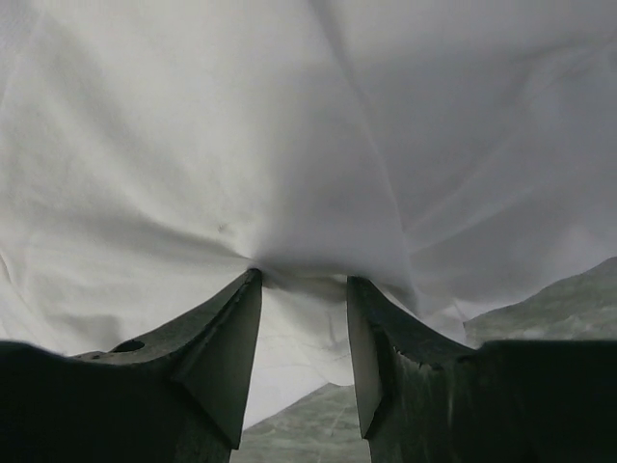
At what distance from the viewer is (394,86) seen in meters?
0.105

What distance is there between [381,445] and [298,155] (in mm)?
82

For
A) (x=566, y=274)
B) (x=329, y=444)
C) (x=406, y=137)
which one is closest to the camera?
(x=406, y=137)

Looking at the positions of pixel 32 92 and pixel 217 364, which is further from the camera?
pixel 32 92

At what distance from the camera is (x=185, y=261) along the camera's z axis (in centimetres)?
15.4

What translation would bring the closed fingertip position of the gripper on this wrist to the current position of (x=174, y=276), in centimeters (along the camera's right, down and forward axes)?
(-5.6, 0.1, 1.3)

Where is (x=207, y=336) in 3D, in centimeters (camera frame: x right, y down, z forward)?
(-2.4, 2.3, 8.2)

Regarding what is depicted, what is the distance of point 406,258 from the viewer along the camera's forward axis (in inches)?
5.41

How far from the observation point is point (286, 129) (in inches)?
4.58

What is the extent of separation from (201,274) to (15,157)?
78 mm

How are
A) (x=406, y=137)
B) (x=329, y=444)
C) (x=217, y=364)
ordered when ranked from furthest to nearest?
(x=329, y=444) > (x=406, y=137) > (x=217, y=364)

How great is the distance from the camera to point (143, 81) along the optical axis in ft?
0.374

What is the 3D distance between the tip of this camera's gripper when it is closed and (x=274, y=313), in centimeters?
2.6

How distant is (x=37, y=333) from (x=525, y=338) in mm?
237

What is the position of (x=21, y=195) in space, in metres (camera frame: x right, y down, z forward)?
(-0.113, -0.013, 0.143)

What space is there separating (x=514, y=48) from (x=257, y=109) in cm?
7.1

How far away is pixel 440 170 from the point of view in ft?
0.389

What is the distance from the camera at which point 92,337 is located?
18.6 centimetres

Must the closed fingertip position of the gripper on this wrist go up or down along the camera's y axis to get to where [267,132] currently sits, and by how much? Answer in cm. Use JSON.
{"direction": "up", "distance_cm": 4.9}

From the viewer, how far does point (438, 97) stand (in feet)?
0.348

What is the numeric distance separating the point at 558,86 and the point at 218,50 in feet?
0.306

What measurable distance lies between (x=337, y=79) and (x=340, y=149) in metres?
0.021

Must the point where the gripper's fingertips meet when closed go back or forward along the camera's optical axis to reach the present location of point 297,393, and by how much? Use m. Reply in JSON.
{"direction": "forward", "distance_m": 0.050}

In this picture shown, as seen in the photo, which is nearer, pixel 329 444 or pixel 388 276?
pixel 388 276

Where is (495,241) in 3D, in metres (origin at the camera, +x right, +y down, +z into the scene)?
(0.062, 0.004, 0.130)

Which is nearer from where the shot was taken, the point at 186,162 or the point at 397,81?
the point at 397,81

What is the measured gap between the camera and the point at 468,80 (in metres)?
0.103
